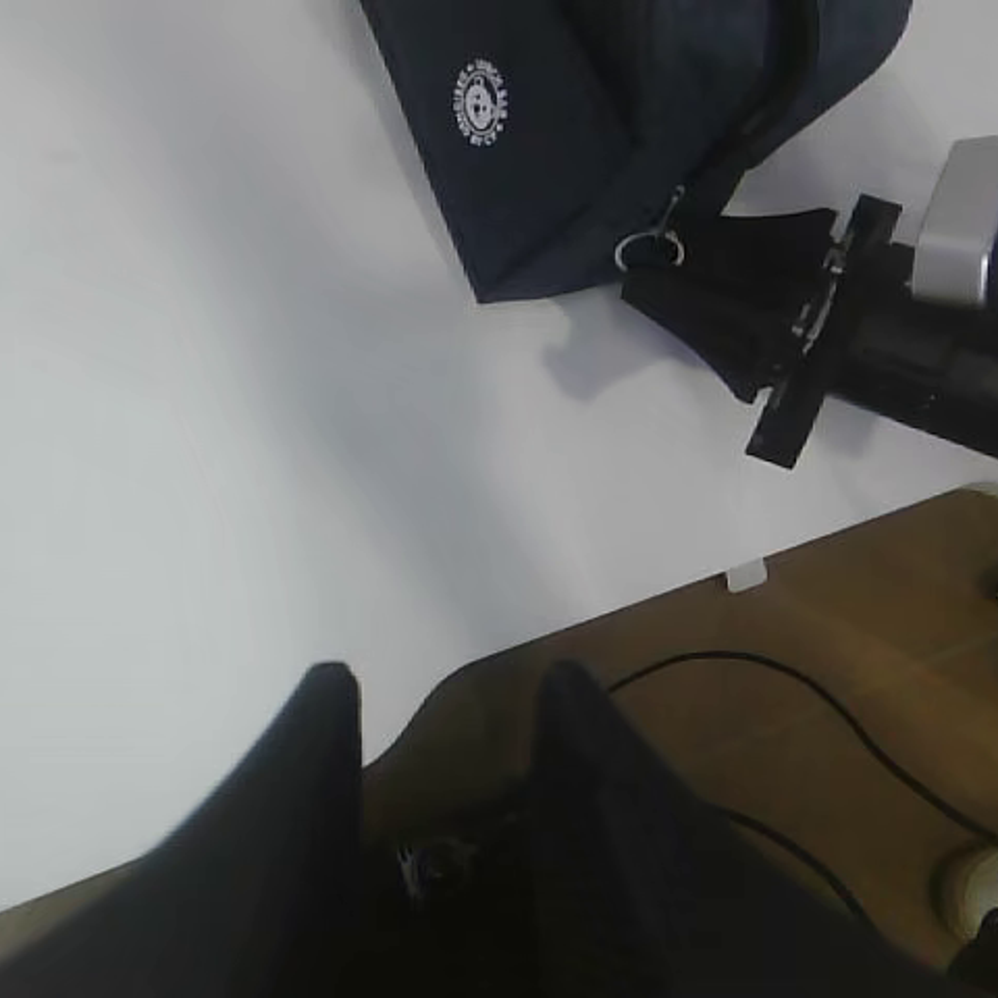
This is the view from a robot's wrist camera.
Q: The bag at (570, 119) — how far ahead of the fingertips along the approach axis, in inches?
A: 13.0
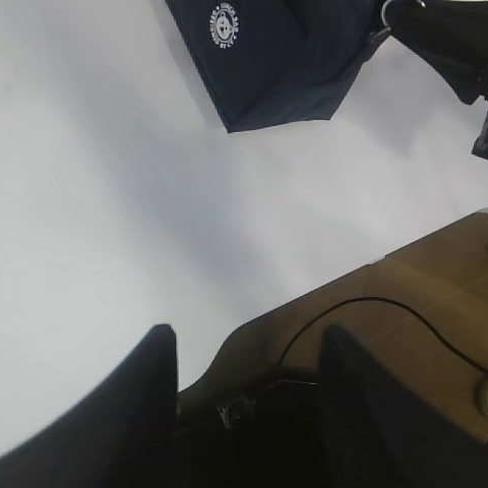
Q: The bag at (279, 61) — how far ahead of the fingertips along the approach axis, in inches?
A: 12.2
